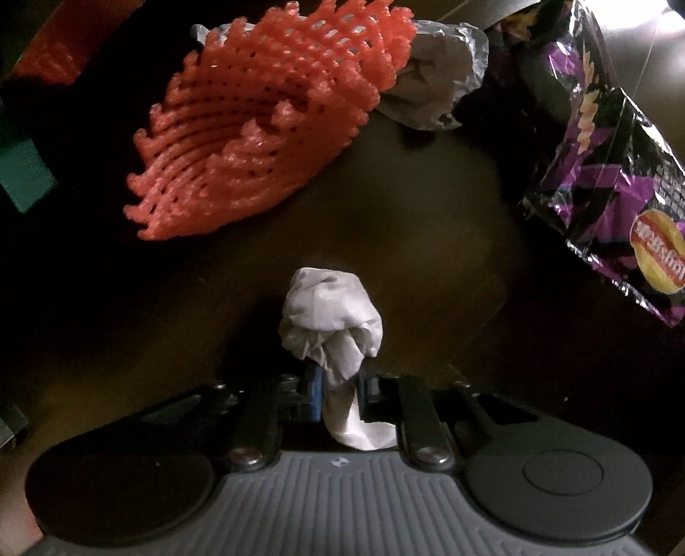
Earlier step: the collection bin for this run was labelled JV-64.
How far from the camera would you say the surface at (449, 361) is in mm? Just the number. 154
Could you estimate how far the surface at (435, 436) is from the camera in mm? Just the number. 66
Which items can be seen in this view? Gripper, twisted whitish tissue or cloth, red foam net, black and purple wrapper, crumpled silvery-white piece, green object at the left edge
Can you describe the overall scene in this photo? A gripper is reaching down over a dark, shiny surface scattered with what looks like litter. Around it are a twisted pale piece of tissue or cloth, a red foam net, a shiny wrapper and some other crumpled material. The lighting is dim, with bright glare in the top right corner.
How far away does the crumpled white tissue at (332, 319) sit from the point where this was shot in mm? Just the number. 114
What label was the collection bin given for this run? JV-64
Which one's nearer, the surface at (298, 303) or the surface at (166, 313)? surface at (298, 303)
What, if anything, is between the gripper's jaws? A crumpled, twisted whitish piece of tissue or cloth is between the jaws.
